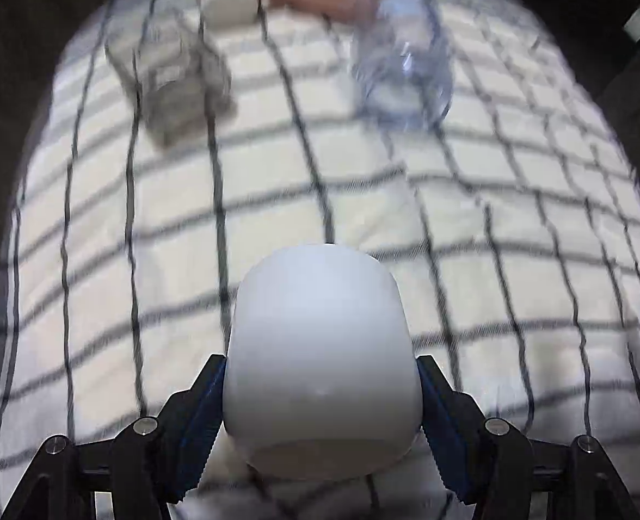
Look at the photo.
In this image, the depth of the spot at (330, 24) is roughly 25.1 centimetres.
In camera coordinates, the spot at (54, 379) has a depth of 15.8 centimetres.
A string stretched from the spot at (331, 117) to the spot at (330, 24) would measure 12.2 centimetres.
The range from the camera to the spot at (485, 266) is 19.0 centimetres.
